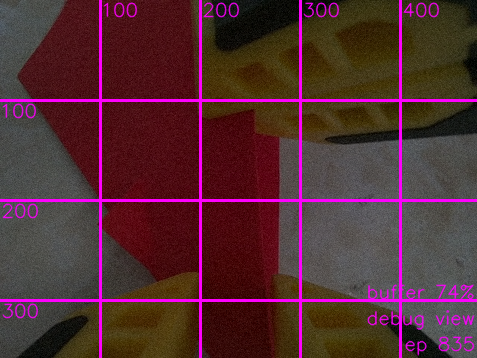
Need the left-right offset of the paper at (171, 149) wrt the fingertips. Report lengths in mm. left: 22
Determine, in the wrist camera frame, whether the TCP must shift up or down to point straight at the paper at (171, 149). up
